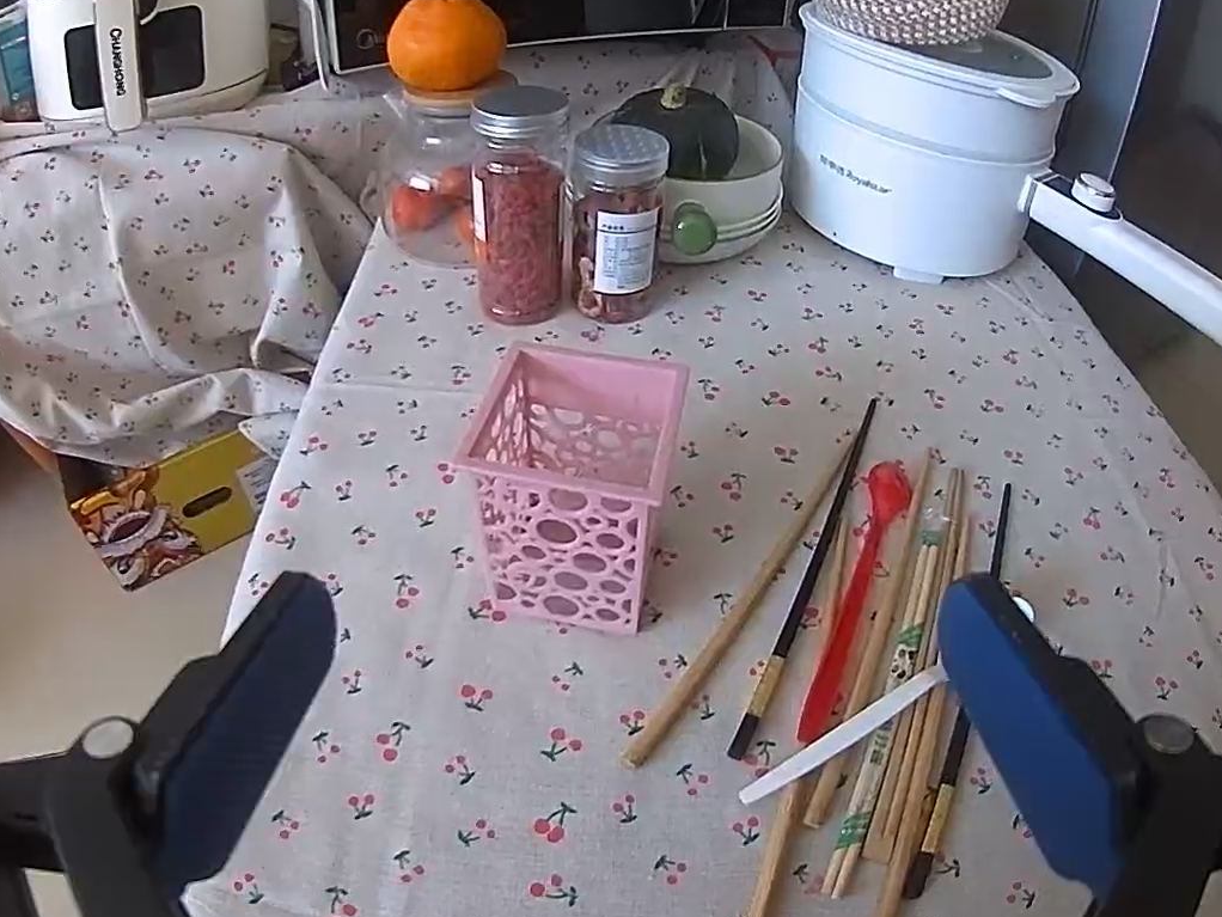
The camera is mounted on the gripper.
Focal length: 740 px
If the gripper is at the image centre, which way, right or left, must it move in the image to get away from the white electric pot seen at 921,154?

left

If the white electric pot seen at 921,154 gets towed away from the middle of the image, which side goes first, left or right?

right

